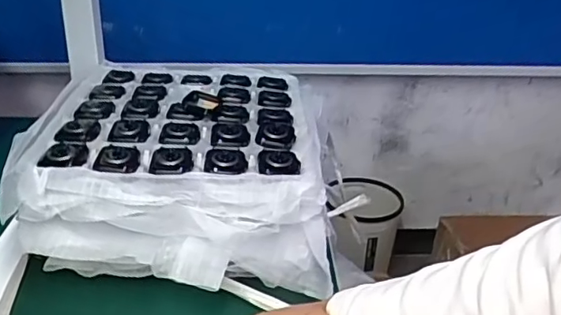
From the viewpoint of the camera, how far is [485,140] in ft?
4.329

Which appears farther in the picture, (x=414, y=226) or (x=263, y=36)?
(x=414, y=226)

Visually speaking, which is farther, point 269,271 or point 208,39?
point 208,39

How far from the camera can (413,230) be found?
4.580 ft

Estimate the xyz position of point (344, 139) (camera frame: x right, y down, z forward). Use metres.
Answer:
(0.144, -0.041, 1.245)

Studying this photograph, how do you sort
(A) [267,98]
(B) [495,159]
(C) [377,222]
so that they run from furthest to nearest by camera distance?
(B) [495,159] > (C) [377,222] > (A) [267,98]

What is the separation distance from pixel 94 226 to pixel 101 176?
1.73 inches

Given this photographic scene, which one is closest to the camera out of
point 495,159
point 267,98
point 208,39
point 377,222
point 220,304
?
point 220,304

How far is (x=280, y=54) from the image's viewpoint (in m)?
1.170

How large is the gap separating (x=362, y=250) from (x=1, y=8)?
88.6 cm

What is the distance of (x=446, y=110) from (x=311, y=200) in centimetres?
84.1

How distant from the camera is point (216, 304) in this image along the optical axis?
17.71 inches

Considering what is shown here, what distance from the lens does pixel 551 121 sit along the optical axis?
4.325ft

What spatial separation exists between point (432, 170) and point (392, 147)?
0.140m

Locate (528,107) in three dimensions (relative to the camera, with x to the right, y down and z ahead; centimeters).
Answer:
(56.6, -11.3, 128.7)

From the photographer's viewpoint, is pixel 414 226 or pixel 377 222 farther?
pixel 414 226

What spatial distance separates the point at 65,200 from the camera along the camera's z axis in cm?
46.2

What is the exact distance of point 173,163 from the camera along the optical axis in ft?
1.592

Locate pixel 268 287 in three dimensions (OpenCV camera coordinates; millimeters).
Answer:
(-11, 113, 476)

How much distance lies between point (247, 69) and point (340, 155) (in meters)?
0.317

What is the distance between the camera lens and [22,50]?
1085 mm

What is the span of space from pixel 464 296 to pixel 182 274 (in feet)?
0.835

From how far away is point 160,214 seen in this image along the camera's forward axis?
468 millimetres
